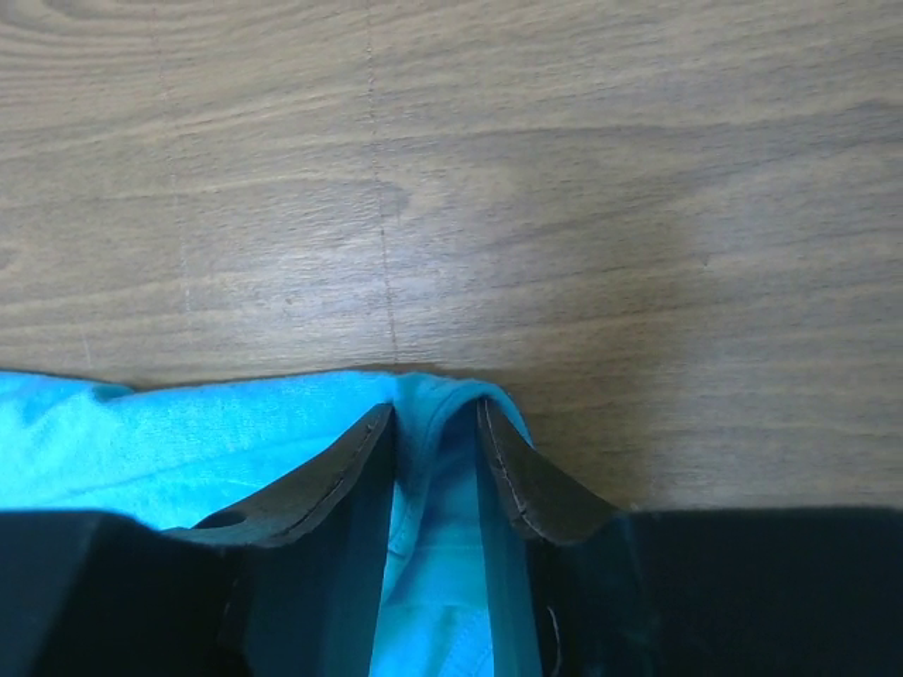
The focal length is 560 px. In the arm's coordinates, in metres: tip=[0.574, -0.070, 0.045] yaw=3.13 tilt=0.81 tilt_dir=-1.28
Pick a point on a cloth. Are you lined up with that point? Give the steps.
Cloth: pixel (161, 457)
Spot straight below the gripper: (434, 414)
Error right in the image ≈ -0.094 m
Error up in the image ≈ -0.020 m
Image right, in the arm's axes = (cos(yaw), sin(yaw)) = (cos(3.13), sin(3.13)) = (-1.000, 0.012)
Image up, in the arm's axes = (-sin(yaw), cos(yaw)) = (-0.012, -1.000)
Move = error right × image right + error up × image up = -0.094 × (-1.000, 0.012) + (-0.020) × (-0.012, -1.000) = (0.094, 0.019) m
Target = tip + move = (0.574, -0.070) + (0.094, 0.019) = (0.668, -0.051) m
Distance to move = √(0.094² + 0.019²) = 0.096 m
Lined up (within 0.02 m)? 0.096 ≥ 0.02, so no
